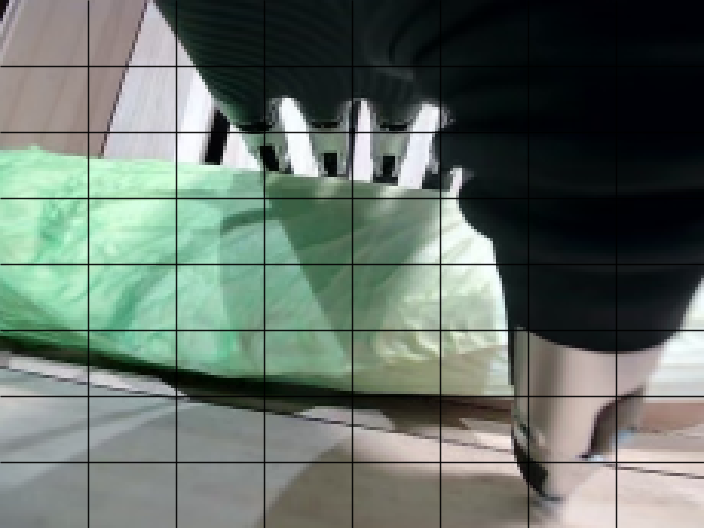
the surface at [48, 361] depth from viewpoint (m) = 0.120
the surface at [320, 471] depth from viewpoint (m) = 0.077
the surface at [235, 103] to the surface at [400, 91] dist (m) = 0.048
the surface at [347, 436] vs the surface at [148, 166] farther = surface at [148, 166]
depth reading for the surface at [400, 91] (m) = 0.085
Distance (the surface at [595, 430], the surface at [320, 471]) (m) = 0.057
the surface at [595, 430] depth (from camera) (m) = 0.068
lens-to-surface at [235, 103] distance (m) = 0.099
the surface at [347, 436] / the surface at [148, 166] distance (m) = 0.118
